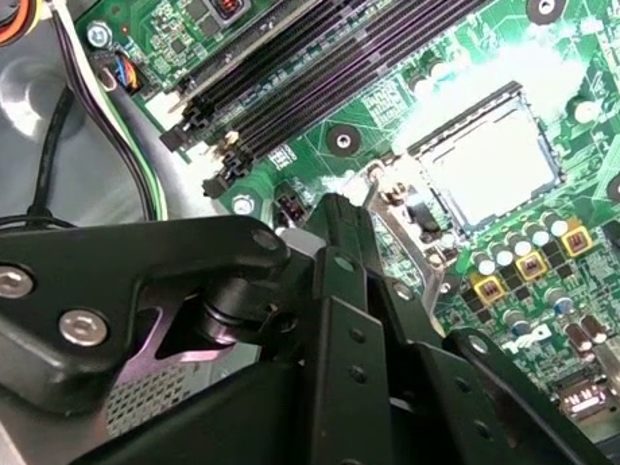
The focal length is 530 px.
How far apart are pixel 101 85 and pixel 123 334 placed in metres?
0.126

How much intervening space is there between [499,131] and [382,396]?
13.0cm

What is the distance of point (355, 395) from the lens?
0.252 feet

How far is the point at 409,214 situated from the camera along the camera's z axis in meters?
0.200

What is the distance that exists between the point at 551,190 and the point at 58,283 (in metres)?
0.177

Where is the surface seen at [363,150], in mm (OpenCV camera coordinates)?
(19, -29, 191)

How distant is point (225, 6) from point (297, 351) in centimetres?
11.3

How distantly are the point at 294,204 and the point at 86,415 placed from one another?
0.132 metres

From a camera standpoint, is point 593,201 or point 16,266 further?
point 593,201

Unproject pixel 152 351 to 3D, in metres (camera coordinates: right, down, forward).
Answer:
(-0.030, 0.022, 0.099)

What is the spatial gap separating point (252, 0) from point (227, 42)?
1.4cm

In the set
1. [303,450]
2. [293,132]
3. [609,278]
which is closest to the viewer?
[303,450]

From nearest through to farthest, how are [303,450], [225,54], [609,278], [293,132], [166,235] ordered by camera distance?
[303,450] < [166,235] < [225,54] < [293,132] < [609,278]

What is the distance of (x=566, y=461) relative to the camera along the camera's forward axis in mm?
93

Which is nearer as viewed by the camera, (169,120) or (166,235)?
(166,235)

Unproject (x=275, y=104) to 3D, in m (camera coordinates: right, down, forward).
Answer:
(-0.011, -0.042, 0.178)

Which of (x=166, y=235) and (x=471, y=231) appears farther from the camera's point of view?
(x=471, y=231)

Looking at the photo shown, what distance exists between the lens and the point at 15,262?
75 millimetres

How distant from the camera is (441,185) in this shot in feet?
0.625

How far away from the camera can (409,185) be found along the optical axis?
0.641 ft

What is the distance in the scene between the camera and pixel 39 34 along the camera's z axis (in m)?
0.179

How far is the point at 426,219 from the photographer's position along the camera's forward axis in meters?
0.203

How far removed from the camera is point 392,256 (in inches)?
8.25
